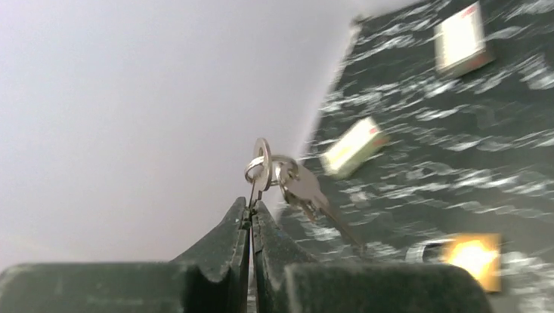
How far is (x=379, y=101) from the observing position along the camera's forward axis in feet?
2.207

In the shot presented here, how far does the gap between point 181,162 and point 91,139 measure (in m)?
0.170

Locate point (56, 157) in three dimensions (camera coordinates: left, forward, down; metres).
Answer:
(0.382, 0.538, 0.001)

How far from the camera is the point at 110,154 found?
58.6cm

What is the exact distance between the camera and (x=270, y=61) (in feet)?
2.490

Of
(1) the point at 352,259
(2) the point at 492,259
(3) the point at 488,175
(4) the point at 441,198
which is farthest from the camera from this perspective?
(1) the point at 352,259

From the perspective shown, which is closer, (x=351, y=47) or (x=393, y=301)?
(x=393, y=301)

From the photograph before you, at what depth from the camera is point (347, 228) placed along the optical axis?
0.586 m

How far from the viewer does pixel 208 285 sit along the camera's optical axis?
0.039 m

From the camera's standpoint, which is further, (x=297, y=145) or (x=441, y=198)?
(x=297, y=145)

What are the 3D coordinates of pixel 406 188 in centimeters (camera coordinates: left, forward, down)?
(-20.6, 53.1, 5.1)

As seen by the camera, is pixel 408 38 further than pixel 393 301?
Yes

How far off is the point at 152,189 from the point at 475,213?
1.767 feet

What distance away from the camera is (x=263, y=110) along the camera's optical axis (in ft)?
2.471

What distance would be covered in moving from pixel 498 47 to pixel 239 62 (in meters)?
0.467

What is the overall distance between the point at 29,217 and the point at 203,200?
12.21 inches

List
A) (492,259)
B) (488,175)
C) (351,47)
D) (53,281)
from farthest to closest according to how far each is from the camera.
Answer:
(351,47), (488,175), (492,259), (53,281)

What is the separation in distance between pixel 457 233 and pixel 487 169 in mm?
95

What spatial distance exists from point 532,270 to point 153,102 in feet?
2.040

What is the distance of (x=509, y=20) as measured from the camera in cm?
53.1

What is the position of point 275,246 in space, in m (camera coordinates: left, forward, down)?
(0.001, 0.088, 0.024)

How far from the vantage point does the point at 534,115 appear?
0.436m

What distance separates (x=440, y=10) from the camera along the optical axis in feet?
2.171
